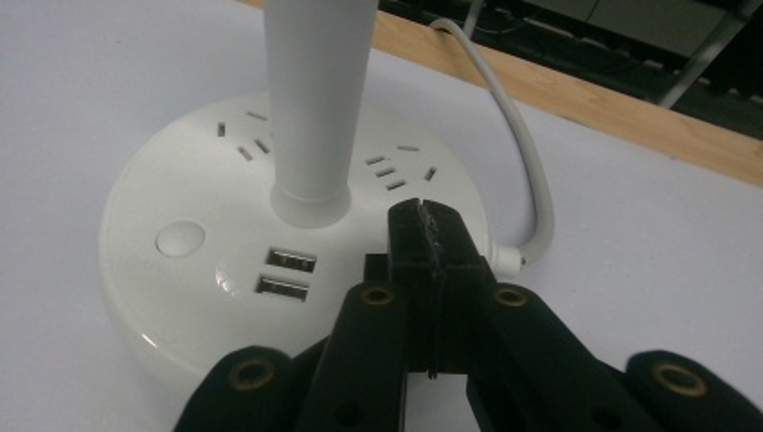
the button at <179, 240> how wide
1.2 cm
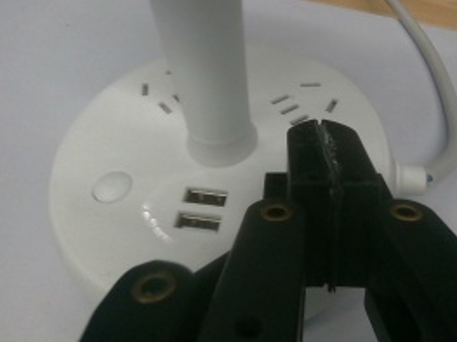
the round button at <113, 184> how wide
1.2 cm
